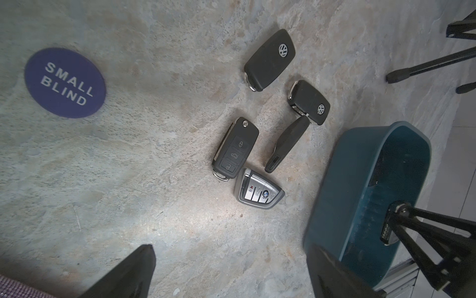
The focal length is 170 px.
### Taking image rows numbered from the bottom, is the row of the silver key fob at x=258, y=193 minus the row of the car key at x=237, y=144 negative or positive?
1: positive
2: negative
2: negative

### Moving your eyes downward from the top of the picture, which do you hit first: the car key at x=237, y=144 or the silver key fob at x=258, y=193?
1: the car key
2: the silver key fob
1: the car key

